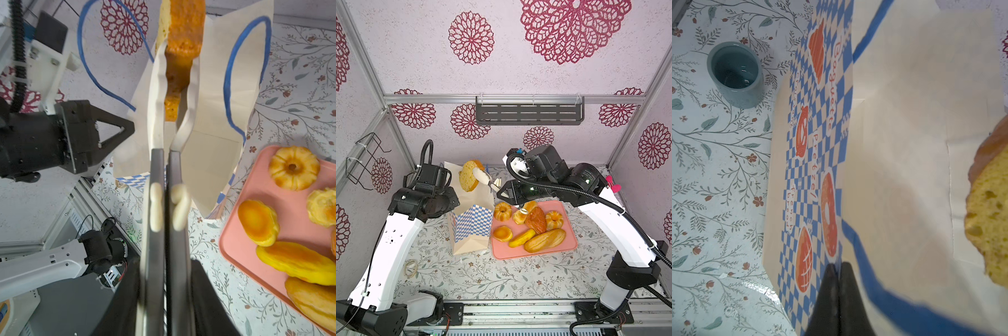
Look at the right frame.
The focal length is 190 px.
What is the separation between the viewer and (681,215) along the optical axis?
1.030 ft

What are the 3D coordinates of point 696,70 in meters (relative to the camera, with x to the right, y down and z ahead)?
(-0.261, -0.167, 0.342)

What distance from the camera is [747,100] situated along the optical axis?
0.324m

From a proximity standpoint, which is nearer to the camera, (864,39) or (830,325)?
(830,325)

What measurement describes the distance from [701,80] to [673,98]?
0.179ft

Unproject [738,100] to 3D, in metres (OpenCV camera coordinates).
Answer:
(-0.173, -0.108, 0.318)

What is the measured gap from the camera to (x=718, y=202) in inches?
13.03

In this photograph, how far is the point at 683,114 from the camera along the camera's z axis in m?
0.329

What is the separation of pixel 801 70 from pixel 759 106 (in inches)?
10.70

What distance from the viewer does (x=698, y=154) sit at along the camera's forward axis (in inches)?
12.97

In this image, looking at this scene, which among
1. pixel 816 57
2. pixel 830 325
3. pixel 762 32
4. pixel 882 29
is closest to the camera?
pixel 830 325

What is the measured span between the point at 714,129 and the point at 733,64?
0.112 metres

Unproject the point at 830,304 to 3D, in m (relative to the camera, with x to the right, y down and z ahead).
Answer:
(-0.003, 0.041, 0.061)

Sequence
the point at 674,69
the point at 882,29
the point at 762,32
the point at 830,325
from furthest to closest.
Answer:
the point at 762,32 → the point at 674,69 → the point at 882,29 → the point at 830,325

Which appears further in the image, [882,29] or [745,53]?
[745,53]

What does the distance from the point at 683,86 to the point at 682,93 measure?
0.041ft

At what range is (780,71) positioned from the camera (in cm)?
38.5

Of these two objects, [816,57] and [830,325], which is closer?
[830,325]

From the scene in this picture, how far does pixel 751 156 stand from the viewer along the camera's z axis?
0.354m

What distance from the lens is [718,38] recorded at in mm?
358

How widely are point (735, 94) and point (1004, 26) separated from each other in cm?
58.6

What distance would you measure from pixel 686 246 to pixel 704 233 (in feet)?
0.100

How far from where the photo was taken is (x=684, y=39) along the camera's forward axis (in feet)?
1.121
